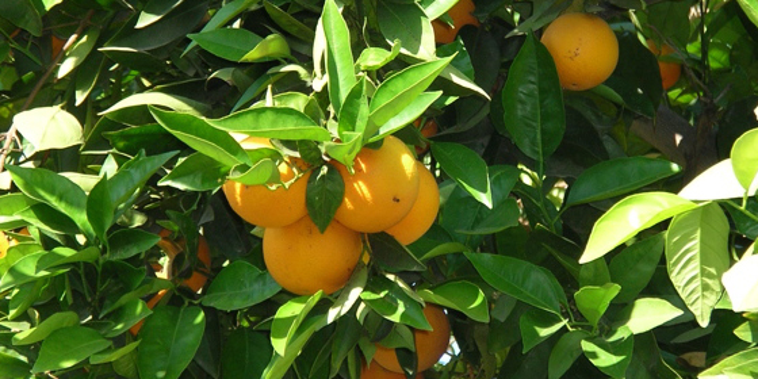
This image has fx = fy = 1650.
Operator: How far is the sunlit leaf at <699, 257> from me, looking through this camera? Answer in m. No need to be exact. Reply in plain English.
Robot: Maybe 1.3 meters.
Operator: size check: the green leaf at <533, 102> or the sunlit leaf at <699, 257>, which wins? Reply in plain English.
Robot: The green leaf is physically larger.
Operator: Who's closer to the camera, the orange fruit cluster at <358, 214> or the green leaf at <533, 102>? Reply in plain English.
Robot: It looks like the orange fruit cluster is nearer.
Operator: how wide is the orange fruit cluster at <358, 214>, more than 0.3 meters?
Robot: no
